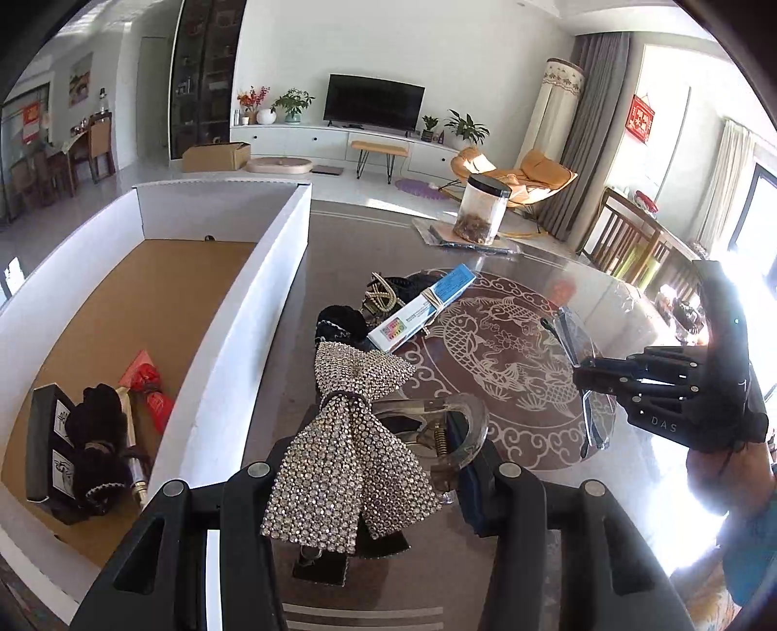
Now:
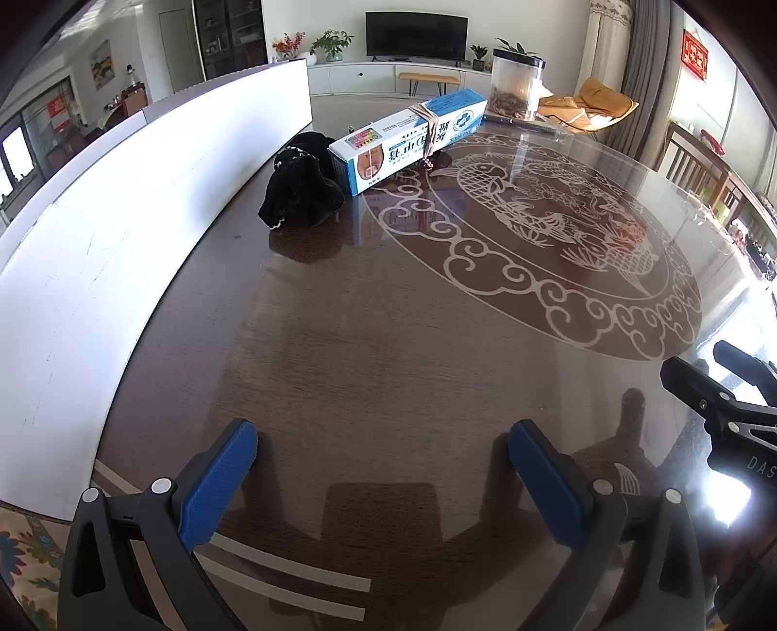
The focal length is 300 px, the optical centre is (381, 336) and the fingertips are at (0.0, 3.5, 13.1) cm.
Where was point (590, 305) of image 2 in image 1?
[534, 439]
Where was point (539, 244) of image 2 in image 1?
[502, 399]
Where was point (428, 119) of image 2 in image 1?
[436, 306]
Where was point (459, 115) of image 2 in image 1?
[455, 295]
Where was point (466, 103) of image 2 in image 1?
[461, 283]
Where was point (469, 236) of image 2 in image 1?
[459, 401]
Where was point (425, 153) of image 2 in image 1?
[426, 324]
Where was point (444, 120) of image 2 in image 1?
[446, 303]
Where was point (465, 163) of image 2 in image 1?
[447, 318]
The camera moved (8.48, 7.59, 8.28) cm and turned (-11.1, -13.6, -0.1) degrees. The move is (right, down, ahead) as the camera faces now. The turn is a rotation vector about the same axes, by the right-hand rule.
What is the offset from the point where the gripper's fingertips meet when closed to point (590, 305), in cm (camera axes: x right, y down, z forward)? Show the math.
Match in image 1: (534, 439)
Lens distortion: too large to triangulate
Depth by eye ≈ 15.2 cm
Right of the camera ≈ 12.9 cm
Down from the camera ≈ -2.0 cm
From the fingertips = (right, down, depth) − fingertips = (12.9, -2.0, 15.2) − (0.0, 3.5, 13.1) = (12.9, -5.5, 2.1) cm
Between the fingers? no
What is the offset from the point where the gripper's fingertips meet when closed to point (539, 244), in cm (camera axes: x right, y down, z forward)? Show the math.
Match in image 1: (502, 399)
Lens distortion: too large to triangulate
Depth by eye ≈ 18.0 cm
Right of the camera ≈ 10.9 cm
Down from the camera ≈ -6.4 cm
From the fingertips = (right, down, depth) − fingertips = (10.9, -6.4, 18.0) − (0.0, 3.5, 13.1) = (10.9, -9.9, 4.9) cm
Between the fingers? no
